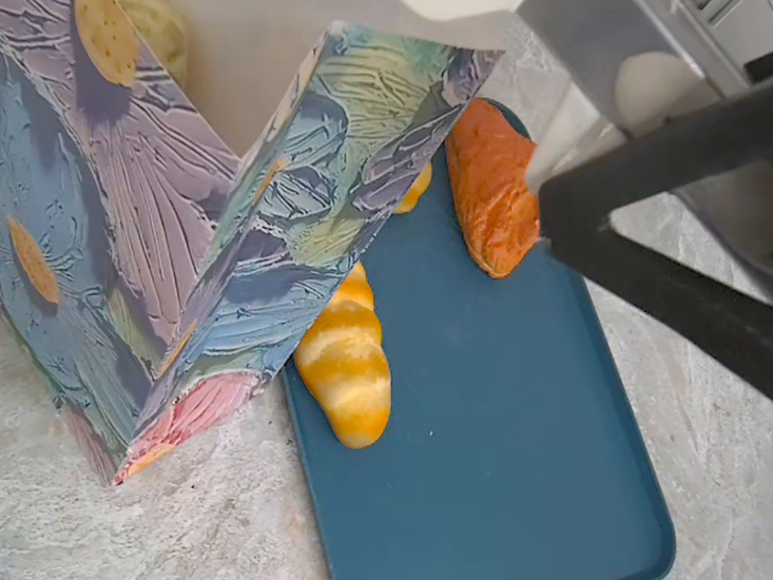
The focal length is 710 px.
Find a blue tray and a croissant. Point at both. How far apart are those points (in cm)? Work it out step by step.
Blue tray: at (491, 520), depth ≈ 46.7 cm
Croissant: at (344, 367), depth ≈ 42.6 cm
Gap in the image plane ≈ 13.6 cm
Depth gap = 46.7 − 42.6 = 4.1 cm
Total distance = √(gap in the image plane² + depth gap²) = √(13.6² + 4.1²) = 14.2 cm
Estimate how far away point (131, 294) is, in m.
0.240
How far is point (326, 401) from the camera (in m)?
0.432
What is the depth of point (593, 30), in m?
0.131
